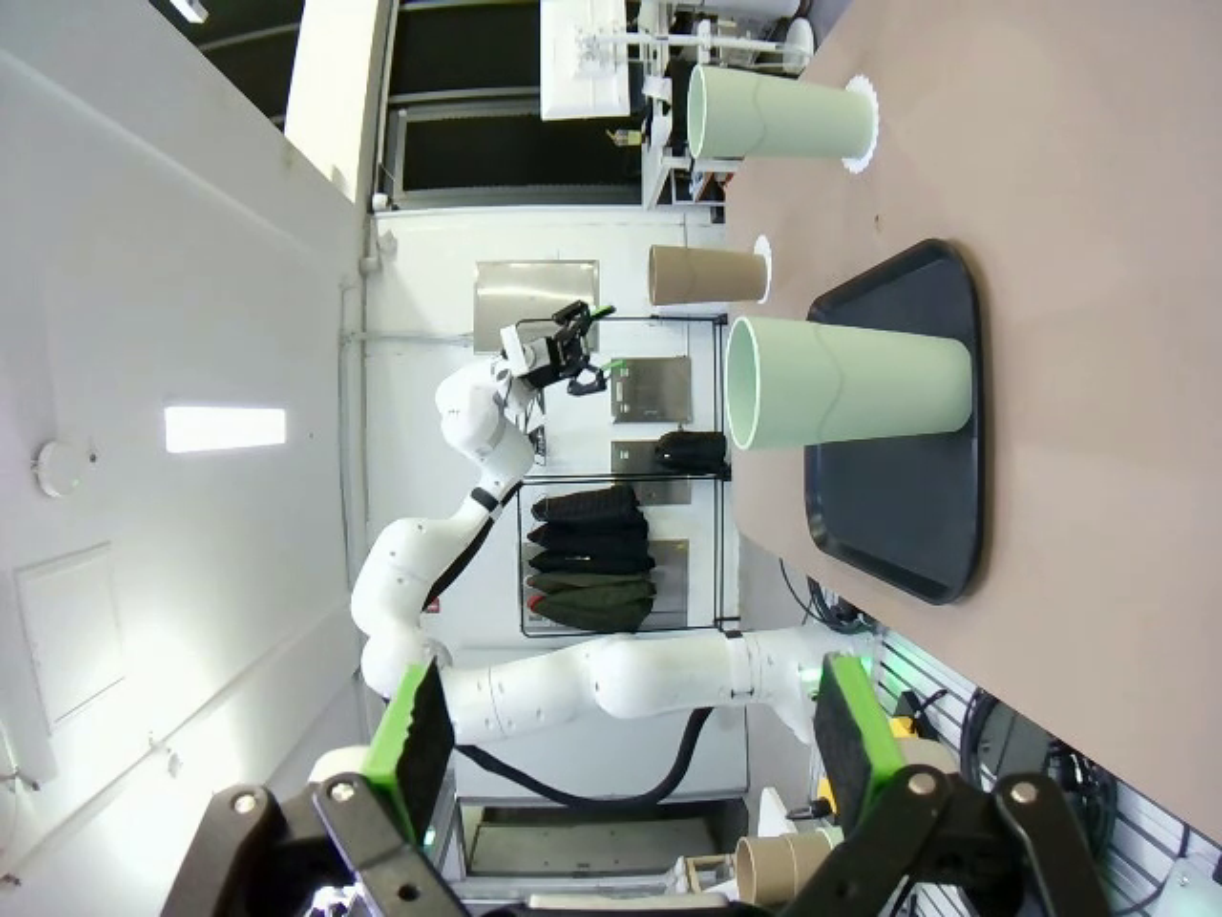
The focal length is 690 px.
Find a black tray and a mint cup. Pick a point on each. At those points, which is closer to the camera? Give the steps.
Black tray: pixel (892, 505), depth ≈ 55.2 cm
Mint cup: pixel (808, 383), depth ≈ 39.8 cm
Comparison: 39.8 < 55.2
Answer: mint cup
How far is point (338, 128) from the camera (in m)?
3.812
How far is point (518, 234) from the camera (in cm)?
442.7
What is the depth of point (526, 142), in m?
4.397
